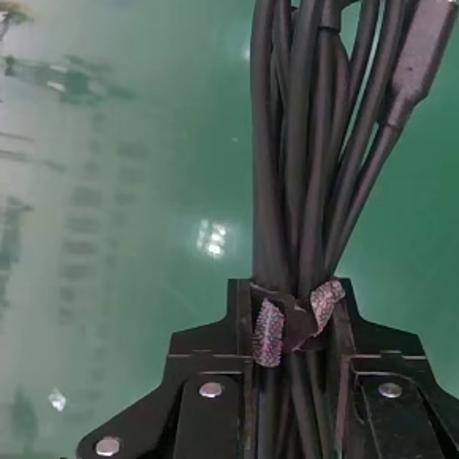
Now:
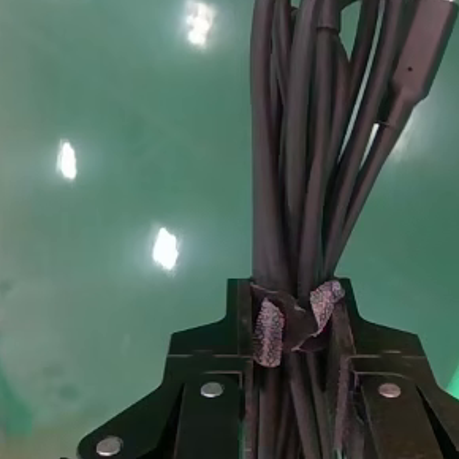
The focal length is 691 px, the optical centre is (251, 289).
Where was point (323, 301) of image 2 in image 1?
on the gripper
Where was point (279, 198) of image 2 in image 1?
on the gripper
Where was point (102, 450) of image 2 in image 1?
on the gripper
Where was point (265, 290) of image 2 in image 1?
on the gripper
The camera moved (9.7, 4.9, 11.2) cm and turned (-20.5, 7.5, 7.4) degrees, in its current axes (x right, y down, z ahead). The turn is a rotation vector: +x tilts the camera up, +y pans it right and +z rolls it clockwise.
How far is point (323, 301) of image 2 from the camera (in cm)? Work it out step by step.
Match in image 1: it moves with the camera, so can't triangulate
Depth ≈ 15.1 cm
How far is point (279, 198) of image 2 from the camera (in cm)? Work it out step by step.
Match in image 1: it moves with the camera, so can't triangulate
Depth ≈ 14.9 cm
